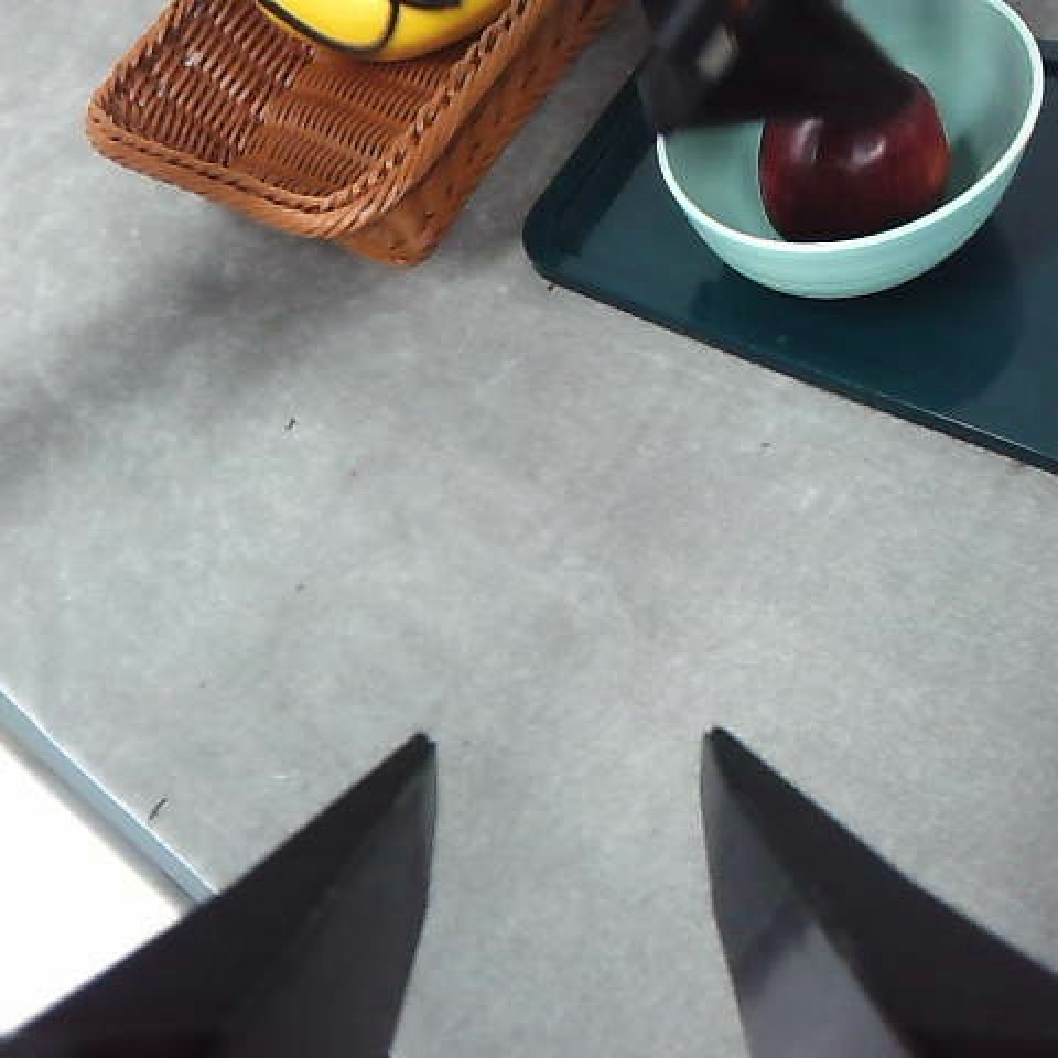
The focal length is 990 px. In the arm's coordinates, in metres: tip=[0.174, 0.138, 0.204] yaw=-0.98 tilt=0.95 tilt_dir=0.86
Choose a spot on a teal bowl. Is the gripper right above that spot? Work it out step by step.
Teal bowl: pixel (970, 49)
Spot straight below the gripper: (794, 955)
Gap right in the image ≈ 0.094 m
Gap up in the image ≈ 0.268 m
Image right, in the arm's axes = (cos(yaw), sin(yaw)) = (cos(-0.98), sin(-0.98)) = (0.557, -0.830)
Image up, in the arm's axes = (-sin(yaw), cos(yaw)) = (0.830, 0.557)
Move = gap right × image right + gap up × image up = 0.094 × (0.557, -0.830) + 0.268 × (0.830, 0.557) = (0.275, 0.071) m
Target = tip + move = (0.174, 0.138) + (0.275, 0.071) = (0.449, 0.209) m
Distance to move = √(0.275² + 0.071²) = 0.284 m
Lined up (within 0.02 m)? 0.284 ≥ 0.02, so no
